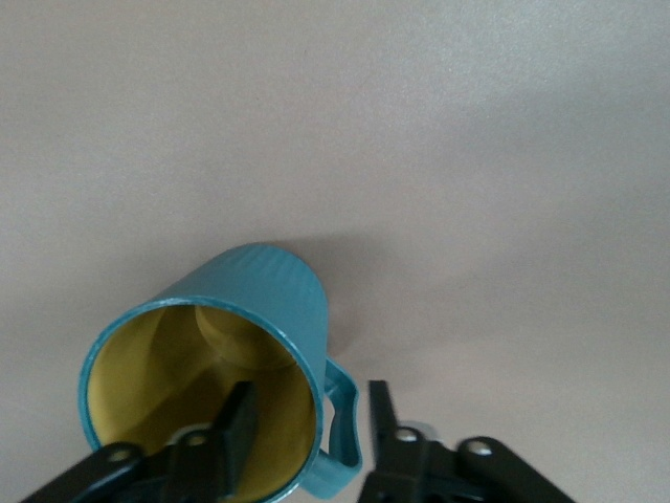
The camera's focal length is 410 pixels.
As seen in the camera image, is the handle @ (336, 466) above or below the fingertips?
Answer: In the camera image, the handle @ (336, 466) is below the fingertips.
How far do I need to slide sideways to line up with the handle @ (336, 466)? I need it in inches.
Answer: Estimate: 0.4 inches right.
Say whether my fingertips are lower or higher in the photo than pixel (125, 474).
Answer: The fingertips are higher in the photo.
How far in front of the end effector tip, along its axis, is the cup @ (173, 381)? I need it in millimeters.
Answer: Estimated 20 millimeters.
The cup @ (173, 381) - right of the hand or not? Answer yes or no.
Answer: no
